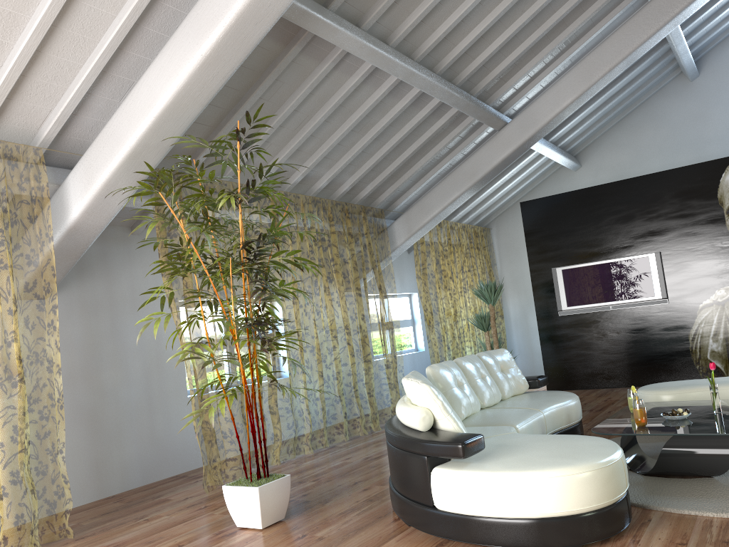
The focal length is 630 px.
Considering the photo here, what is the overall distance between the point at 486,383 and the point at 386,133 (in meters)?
2.93

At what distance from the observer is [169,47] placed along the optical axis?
378 centimetres

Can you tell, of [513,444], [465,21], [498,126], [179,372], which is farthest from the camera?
[498,126]

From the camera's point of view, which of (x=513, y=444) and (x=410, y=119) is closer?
(x=513, y=444)

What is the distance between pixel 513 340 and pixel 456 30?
6086 mm

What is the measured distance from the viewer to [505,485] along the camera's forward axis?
290cm

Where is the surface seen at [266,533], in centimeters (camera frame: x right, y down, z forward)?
(-57, 151, 368)

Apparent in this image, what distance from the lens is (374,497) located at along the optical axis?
4.18 m

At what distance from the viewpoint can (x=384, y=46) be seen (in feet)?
16.7

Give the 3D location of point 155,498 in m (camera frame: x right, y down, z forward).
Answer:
(-1.63, 1.75, 4.91)

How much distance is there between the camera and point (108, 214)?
176 inches

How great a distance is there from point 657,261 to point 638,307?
612mm

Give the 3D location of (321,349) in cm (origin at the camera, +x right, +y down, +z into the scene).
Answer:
(-72, 127, 1055)

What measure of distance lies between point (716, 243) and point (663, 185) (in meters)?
0.93

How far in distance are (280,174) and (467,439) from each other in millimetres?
3864

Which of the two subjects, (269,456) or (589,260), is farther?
(269,456)

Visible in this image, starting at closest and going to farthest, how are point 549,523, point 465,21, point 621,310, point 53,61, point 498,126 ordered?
1. point 549,523
2. point 53,61
3. point 465,21
4. point 498,126
5. point 621,310

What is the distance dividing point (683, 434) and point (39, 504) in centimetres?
796

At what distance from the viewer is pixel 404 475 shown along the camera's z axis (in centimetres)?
345

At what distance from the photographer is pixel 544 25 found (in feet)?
20.6

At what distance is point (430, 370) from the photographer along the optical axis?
448 cm

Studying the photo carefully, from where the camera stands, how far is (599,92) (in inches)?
333

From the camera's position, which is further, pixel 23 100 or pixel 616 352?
pixel 616 352
